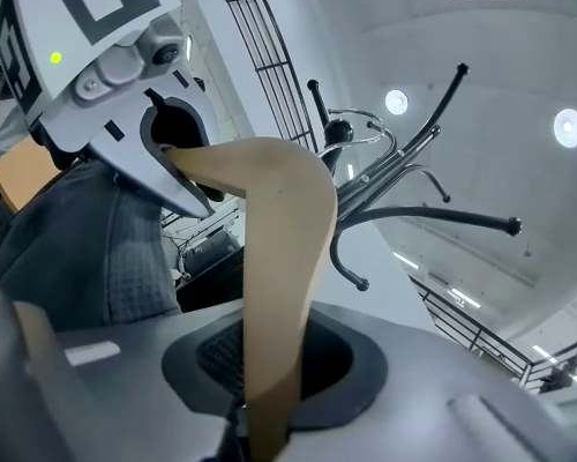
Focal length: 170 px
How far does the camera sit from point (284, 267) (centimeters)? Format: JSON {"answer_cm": 8.3}
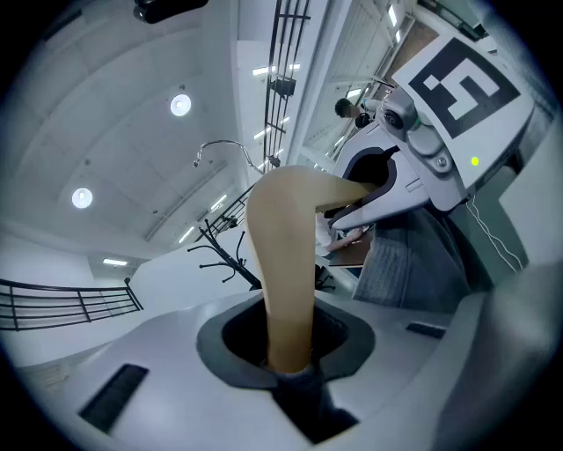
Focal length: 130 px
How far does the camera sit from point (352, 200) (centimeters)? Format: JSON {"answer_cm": 11.2}
